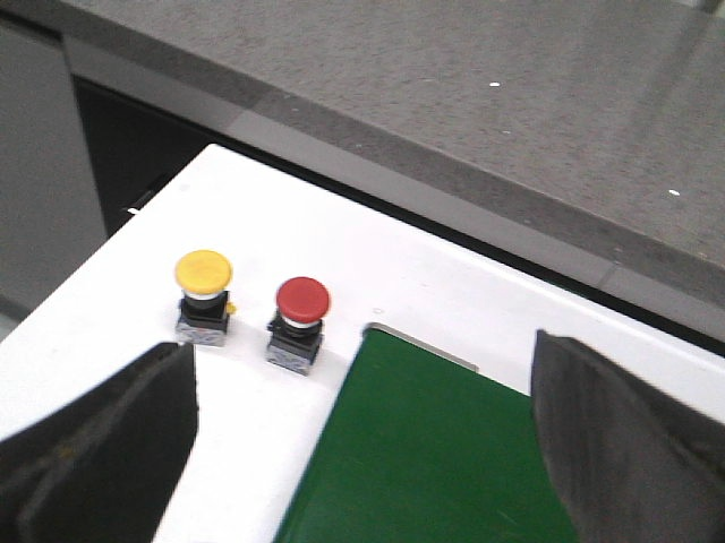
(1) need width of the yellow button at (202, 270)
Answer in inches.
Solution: approximately 1.4in
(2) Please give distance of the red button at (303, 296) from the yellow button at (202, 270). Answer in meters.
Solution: approximately 0.071m
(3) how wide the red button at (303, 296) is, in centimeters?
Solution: approximately 3.6cm
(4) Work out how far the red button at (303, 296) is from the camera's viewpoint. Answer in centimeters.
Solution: approximately 38.1cm
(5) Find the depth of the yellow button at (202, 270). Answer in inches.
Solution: approximately 14.9in
